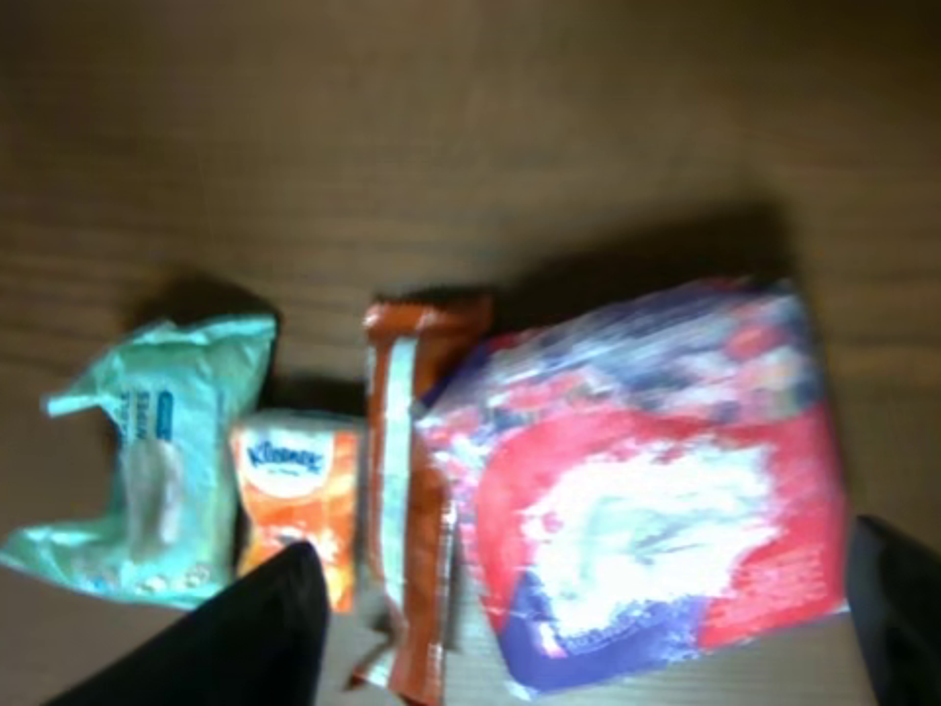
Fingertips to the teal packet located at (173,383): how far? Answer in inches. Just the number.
7.6
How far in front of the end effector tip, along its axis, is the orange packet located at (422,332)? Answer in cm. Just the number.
14.8
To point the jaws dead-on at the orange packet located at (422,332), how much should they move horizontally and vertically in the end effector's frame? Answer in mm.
55 left / 22 down
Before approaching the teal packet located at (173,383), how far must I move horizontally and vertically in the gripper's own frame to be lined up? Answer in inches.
5.6 left / 1.3 down
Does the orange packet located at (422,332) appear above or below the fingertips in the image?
above
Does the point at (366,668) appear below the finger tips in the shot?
yes
